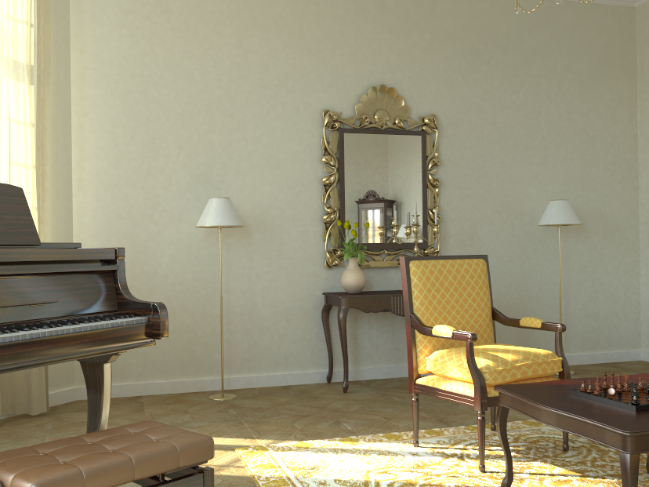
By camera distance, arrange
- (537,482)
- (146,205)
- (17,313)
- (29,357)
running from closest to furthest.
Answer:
(29,357) → (17,313) → (537,482) → (146,205)

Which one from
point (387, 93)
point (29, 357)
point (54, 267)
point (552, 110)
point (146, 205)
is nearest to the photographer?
point (29, 357)

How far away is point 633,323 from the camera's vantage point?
6884mm

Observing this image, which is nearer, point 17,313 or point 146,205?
point 17,313

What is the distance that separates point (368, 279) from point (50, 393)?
107 inches

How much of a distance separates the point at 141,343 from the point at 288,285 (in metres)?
2.96

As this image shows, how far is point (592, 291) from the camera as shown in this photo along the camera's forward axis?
6.75m

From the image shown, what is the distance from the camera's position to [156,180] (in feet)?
18.3

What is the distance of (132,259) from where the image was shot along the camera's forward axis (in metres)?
5.50

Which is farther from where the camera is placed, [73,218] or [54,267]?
[73,218]

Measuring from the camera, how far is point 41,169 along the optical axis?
16.2ft

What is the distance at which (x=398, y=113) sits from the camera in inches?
243

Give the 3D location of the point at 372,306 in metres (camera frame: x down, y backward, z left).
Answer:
(0.50, -5.53, -0.38)

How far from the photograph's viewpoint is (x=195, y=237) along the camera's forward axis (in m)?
5.65

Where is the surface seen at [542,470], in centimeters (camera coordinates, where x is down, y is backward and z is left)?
(114, -350, -110)

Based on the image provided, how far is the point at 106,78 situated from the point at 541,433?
409 cm

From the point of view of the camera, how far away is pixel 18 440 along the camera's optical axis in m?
4.21

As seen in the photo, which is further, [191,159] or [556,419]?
[191,159]

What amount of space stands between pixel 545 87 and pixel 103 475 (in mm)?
5871

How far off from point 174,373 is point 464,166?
3.14 m

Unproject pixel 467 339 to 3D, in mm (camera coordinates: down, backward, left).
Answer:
(483, -3515, -722)

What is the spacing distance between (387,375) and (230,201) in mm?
2090

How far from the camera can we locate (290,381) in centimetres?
584
